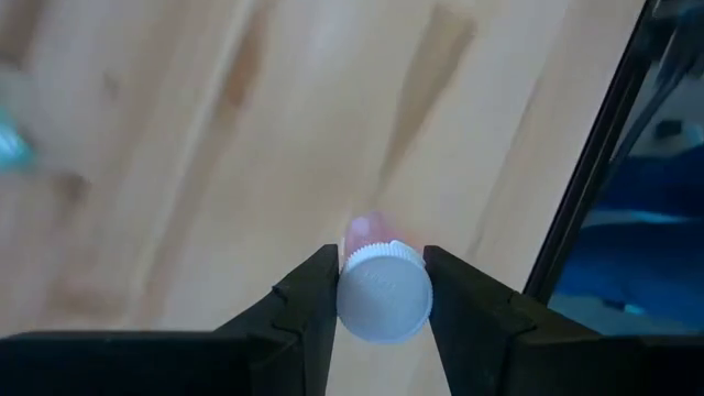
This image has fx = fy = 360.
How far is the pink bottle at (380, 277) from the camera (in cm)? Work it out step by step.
Physical size: about 2.2 cm
Edges: (340, 277), (428, 277)
Apparent size = 428 - 340 = 88 px
Distance from the camera = focal length * physical size / apparent size = 360 * 2.2 / 88 = 9.0 cm
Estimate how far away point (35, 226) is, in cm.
19.2
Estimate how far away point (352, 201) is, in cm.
22.3
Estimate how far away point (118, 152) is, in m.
0.194
